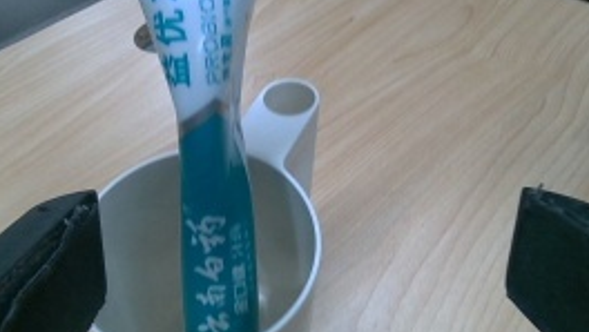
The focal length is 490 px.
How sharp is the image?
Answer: It is somewhat soft and grainy, with limited fine detail.
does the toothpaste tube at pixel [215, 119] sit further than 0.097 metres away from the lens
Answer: yes
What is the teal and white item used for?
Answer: Brushing teeth
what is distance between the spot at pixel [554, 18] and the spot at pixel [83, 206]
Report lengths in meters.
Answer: Approximately 0.400 metres.
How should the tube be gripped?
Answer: Grip it gently so that its contents aren't squeezed out.
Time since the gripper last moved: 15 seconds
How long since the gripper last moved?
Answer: 15 seconds
